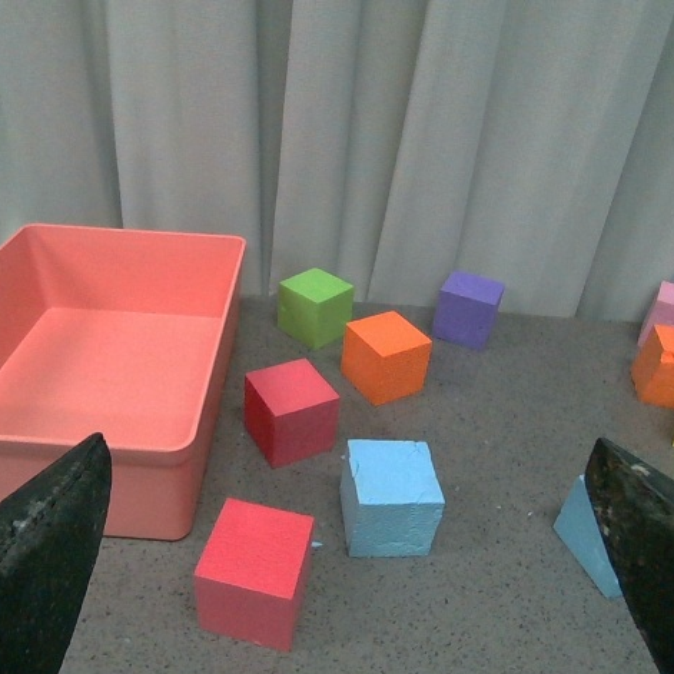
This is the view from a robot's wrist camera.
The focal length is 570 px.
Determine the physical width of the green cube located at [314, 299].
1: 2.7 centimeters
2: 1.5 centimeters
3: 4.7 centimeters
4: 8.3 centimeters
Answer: 4
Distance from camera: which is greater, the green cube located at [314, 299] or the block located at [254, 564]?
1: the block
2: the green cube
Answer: 2
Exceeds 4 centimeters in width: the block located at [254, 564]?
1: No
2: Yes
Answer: 2
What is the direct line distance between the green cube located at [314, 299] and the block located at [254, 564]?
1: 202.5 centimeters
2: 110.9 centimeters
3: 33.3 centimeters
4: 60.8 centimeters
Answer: 3
